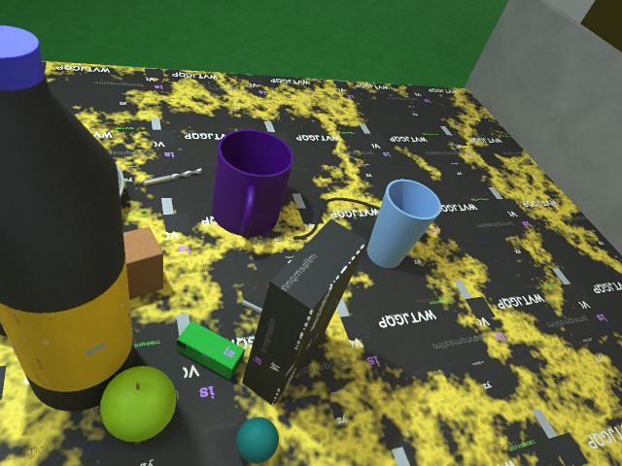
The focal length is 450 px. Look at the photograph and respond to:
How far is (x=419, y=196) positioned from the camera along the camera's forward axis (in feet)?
1.88

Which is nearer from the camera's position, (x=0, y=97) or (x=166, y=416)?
(x=0, y=97)

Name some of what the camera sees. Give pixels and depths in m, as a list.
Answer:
- mug [241, 184]: 0.519 m
- cup [401, 225]: 0.533 m
- ball [258, 440]: 0.379 m

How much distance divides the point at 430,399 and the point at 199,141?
1.575 ft

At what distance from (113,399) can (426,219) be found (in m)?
0.36

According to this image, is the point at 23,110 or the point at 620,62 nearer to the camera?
the point at 23,110

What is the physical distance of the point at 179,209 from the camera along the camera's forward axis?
58.5cm

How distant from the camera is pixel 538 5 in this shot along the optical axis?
857mm

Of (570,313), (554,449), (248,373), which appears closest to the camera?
(248,373)

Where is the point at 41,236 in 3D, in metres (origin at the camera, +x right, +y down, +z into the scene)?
(-0.142, 0.002, 0.240)

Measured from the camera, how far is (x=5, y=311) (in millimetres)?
289

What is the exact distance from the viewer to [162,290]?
497mm

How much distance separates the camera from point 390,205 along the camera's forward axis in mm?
530

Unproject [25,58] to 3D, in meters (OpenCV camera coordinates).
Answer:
(-0.128, -0.078, 0.204)

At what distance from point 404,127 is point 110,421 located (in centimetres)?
69.9

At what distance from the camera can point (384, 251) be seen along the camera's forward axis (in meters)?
0.58

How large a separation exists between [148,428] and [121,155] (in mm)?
396

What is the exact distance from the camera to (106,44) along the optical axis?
2.39 metres
